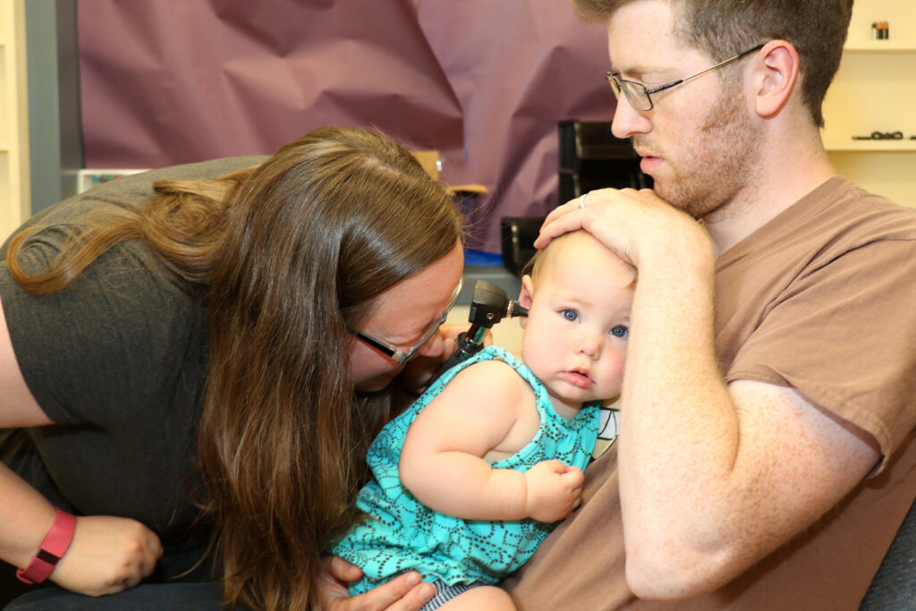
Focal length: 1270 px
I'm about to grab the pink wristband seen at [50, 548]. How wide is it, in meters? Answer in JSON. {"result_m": 0.022}
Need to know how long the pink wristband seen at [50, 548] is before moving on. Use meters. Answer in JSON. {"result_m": 0.069}
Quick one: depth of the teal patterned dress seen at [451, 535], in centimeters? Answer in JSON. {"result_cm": 109.2}
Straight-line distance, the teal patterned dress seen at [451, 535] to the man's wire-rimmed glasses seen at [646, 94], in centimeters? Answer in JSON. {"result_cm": 41.3}
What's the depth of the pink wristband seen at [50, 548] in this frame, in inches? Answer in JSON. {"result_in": 43.2}
